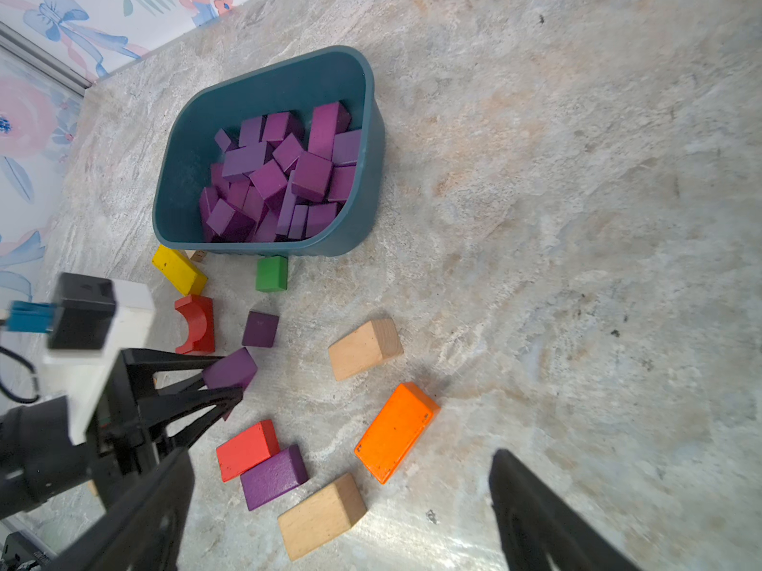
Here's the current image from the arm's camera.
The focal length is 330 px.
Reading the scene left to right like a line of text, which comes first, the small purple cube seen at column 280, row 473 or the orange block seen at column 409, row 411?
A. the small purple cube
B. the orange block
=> A
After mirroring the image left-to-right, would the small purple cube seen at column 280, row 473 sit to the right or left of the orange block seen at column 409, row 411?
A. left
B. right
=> B
